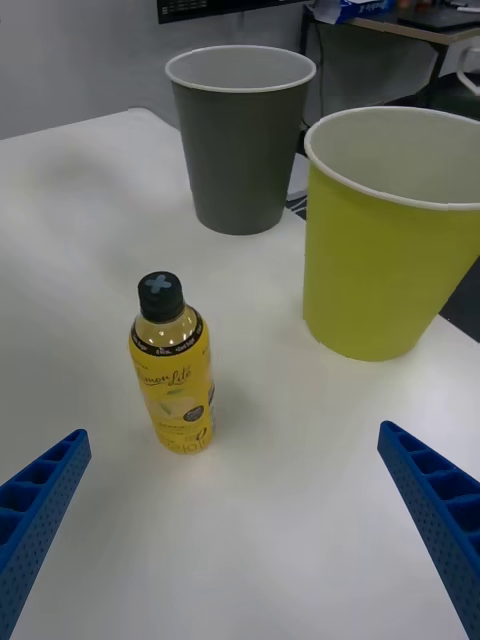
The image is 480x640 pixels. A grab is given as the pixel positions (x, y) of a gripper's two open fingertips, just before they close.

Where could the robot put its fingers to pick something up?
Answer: [[123, 318], [207, 320]]

